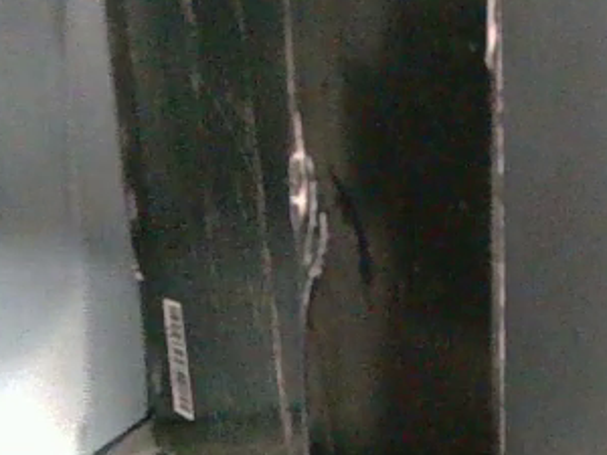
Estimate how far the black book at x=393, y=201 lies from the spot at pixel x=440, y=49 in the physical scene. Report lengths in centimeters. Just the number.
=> 1.0
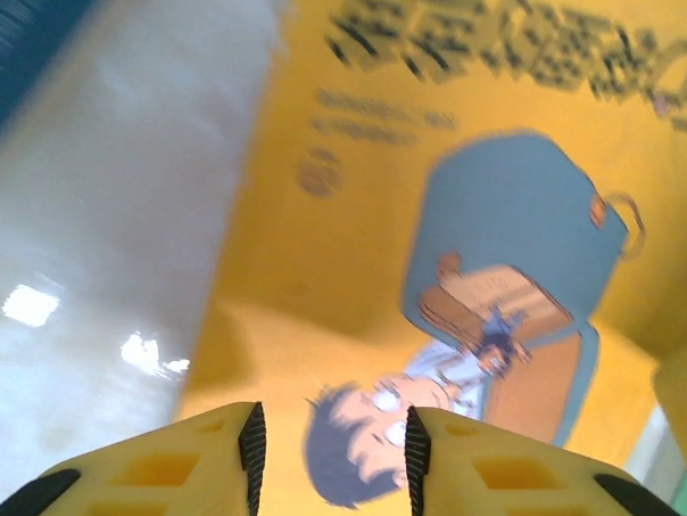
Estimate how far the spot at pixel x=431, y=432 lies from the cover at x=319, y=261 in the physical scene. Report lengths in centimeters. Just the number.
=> 5.1
